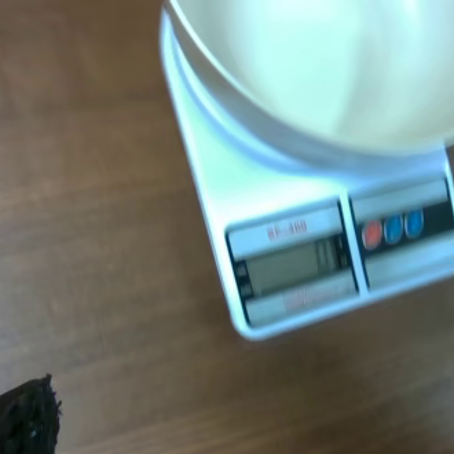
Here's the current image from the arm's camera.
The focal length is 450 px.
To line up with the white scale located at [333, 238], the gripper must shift right.
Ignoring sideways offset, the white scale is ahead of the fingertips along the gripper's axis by 6.1 in.
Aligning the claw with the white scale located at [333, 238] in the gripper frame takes 1.3 in right and 1.2 in down.
